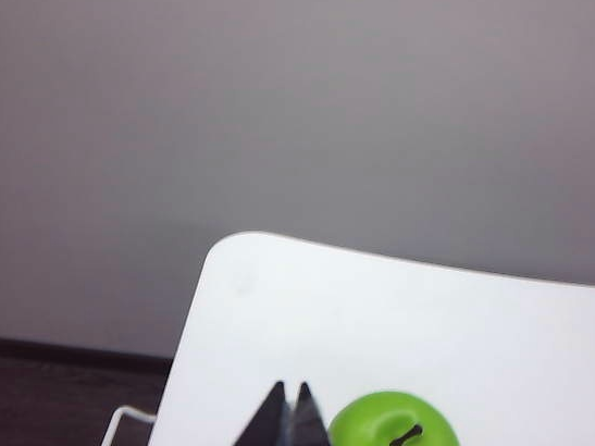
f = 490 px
Q1. How much must you move, and which ways, to put your fingers on the apple at (397, 436) (inches)? Answer in JSON. Positive means right and down and forward.
A1. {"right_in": 1.6, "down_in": 6.2, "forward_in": 4.2}

